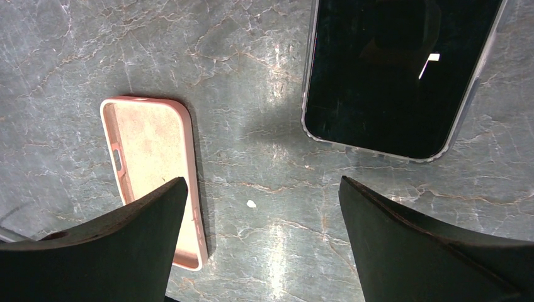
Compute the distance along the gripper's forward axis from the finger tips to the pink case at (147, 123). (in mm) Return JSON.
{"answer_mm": 66}
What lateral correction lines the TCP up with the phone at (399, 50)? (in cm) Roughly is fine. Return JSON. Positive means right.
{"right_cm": 6}
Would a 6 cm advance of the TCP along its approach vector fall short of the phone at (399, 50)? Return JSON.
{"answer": false}
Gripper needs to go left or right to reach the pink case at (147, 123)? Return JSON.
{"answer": "left"}
